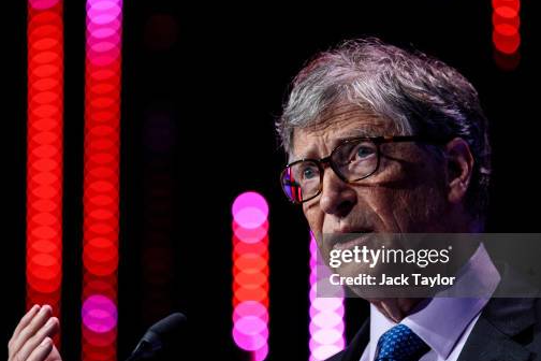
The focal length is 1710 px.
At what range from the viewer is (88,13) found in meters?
6.82

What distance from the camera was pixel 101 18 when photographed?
6.73 meters

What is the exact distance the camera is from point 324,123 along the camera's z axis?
3.86 metres

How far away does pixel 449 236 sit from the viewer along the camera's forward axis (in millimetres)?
3811

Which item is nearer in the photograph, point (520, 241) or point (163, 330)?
point (163, 330)

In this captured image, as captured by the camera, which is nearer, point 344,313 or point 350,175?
point 350,175

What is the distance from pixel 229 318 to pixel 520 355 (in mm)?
3604

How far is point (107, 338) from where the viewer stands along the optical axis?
6.64 metres

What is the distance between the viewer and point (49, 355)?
385 centimetres

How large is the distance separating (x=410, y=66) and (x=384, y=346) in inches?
25.9

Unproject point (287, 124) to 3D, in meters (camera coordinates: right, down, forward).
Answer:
(0.04, -0.13, 4.09)

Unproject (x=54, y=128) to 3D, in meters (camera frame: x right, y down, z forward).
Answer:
(-0.86, -0.21, 6.78)

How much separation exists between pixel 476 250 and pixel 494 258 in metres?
0.63

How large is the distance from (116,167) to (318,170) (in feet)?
10.1

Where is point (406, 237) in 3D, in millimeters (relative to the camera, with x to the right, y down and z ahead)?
(296, 125, 3732)

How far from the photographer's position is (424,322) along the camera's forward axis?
367 cm

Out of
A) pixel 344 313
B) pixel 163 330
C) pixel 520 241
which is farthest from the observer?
pixel 344 313

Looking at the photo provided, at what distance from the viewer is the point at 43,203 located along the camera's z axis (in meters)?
6.63

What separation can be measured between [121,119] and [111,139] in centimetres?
11

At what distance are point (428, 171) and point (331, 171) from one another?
0.71 ft

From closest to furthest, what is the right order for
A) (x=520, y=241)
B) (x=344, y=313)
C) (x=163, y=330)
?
(x=163, y=330) < (x=520, y=241) < (x=344, y=313)

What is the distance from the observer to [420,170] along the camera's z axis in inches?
148

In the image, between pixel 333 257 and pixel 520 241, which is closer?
pixel 333 257
